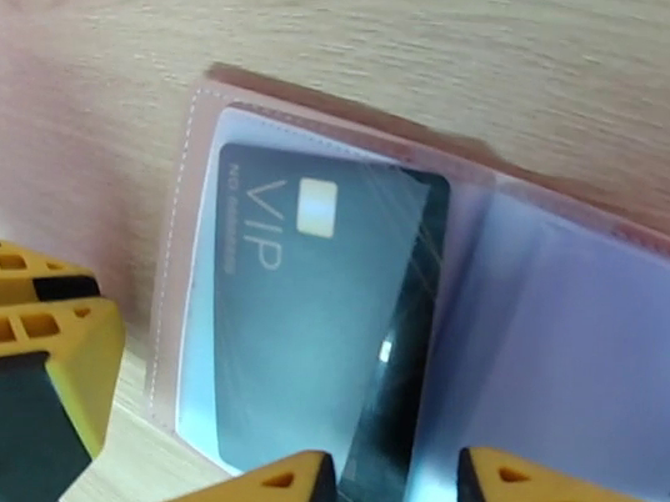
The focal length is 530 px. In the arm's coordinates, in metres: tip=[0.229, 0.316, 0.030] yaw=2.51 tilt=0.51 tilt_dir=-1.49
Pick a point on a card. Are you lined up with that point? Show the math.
Card: at (329, 242)
Spot straight below the gripper: (434, 422)
Error right in the image ~ -0.021 m
Error up in the image ~ 0.040 m
Image right, in the arm's axes = (cos(yaw), sin(yaw)) = (cos(2.51), sin(2.51)) = (-0.807, 0.590)
Image up, in the arm's axes = (-sin(yaw), cos(yaw)) = (-0.590, -0.807)
Move = error right * image right + error up * image up = -0.021 * (-0.807, 0.590) + 0.040 * (-0.590, -0.807) = (-0.007, -0.045) m
Goal = tip + move = (0.229, 0.316) + (-0.007, -0.045) = (0.222, 0.271) m
Length of the move = sqrt((-0.007)**2 + (-0.045)**2) = 0.046 m
Lined up (within 0.02 m)? 0.046 >= 0.02, so no
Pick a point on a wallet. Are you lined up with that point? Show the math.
Wallet: at (378, 296)
Spot straight below the gripper: (434, 422)
Error right in the image ~ -0.010 m
Error up in the image ~ 0.030 m
Image right, in the arm's axes = (cos(yaw), sin(yaw)) = (cos(2.51), sin(2.51)) = (-0.807, 0.590)
Image up, in the arm's axes = (-sin(yaw), cos(yaw)) = (-0.590, -0.807)
Move = error right * image right + error up * image up = -0.010 * (-0.807, 0.590) + 0.030 * (-0.590, -0.807) = (-0.010, -0.030) m
Goal = tip + move = (0.229, 0.316) + (-0.010, -0.030) = (0.219, 0.286) m
Length of the move = sqrt((-0.010)**2 + (-0.030)**2) = 0.032 m
Lined up (within 0.02 m)? 0.032 >= 0.02, so no
